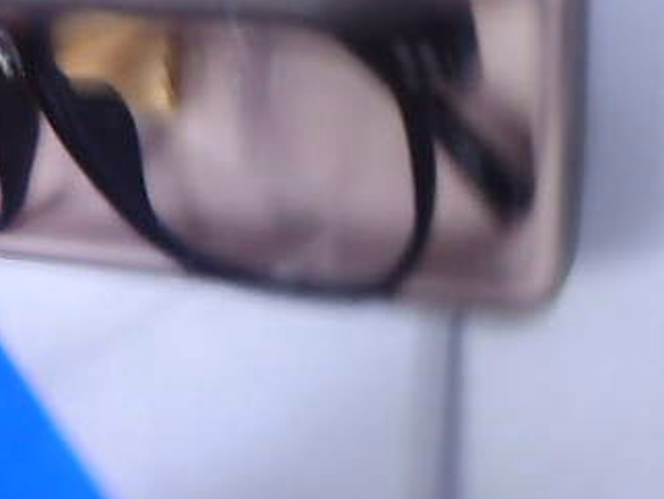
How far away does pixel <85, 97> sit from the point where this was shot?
6.5 inches

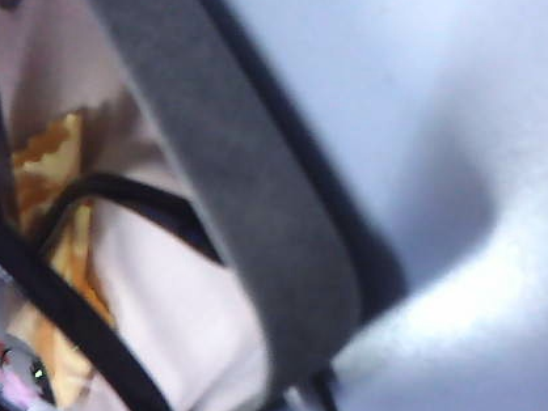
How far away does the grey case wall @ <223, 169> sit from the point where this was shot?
2.6 inches

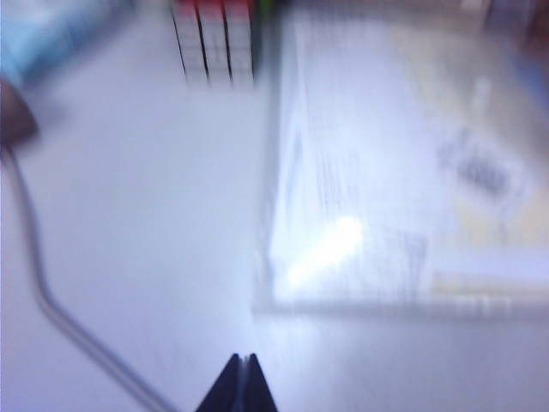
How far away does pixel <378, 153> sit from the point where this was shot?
9.6 inches

